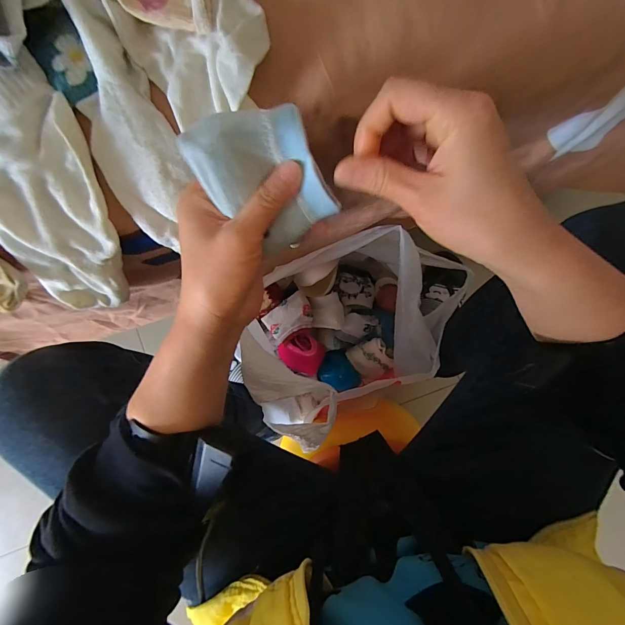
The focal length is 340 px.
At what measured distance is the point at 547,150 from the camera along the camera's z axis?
33.0cm

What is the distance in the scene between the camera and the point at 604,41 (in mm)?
256

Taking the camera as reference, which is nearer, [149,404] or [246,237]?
[246,237]

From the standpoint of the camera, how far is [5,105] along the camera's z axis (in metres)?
0.213

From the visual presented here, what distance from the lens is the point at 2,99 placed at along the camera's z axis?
21.2cm

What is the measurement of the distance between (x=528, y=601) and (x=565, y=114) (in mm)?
364

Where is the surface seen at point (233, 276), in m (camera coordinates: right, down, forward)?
(-0.050, -0.023, 0.214)

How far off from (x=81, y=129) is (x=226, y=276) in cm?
14.8

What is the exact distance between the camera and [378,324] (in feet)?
2.150

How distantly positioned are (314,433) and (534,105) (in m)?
0.408

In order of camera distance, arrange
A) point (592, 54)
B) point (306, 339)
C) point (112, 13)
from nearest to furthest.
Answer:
point (112, 13), point (592, 54), point (306, 339)

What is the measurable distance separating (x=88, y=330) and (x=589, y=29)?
603mm

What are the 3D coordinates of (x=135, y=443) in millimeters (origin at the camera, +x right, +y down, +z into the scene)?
(-122, 90, 231)

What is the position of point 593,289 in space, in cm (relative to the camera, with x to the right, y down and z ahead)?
(16.0, -1.3, 19.1)

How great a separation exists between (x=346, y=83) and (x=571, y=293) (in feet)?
0.670

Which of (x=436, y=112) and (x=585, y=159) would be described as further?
(x=585, y=159)

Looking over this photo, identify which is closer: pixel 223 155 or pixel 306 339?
pixel 223 155

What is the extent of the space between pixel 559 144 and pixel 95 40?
392 millimetres

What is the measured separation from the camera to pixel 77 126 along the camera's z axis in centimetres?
22.6

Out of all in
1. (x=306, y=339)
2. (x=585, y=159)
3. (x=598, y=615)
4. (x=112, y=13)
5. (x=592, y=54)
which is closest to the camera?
(x=598, y=615)

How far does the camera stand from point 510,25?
243mm

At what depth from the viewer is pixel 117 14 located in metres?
0.208

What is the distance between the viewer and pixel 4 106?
0.213m
